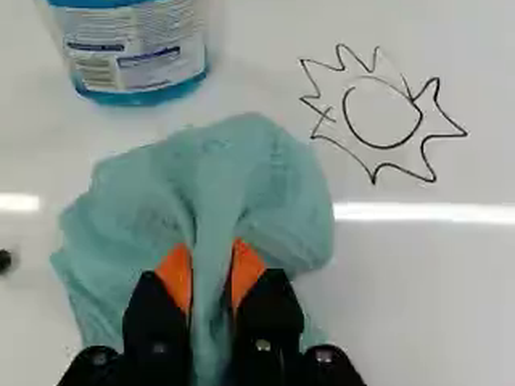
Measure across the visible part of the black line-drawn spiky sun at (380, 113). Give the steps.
Physical size ~ 12.0 cm
Endpoints: (302, 59), (425, 144)
Size in pixels = sqrt((425 - 302)**2 + (144 - 59)**2) = 150 px
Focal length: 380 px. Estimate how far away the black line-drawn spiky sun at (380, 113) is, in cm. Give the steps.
Distance = focal length * physical size / size in pixels = 380 * 12.0 / 150 = 30.4 cm
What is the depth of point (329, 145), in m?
0.295
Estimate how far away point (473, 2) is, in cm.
35.6
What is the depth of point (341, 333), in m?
0.239
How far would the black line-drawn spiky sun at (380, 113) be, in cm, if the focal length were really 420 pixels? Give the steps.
Distance = focal length * physical size / size in pixels = 420 * 12.0 / 150 = 33.6 cm
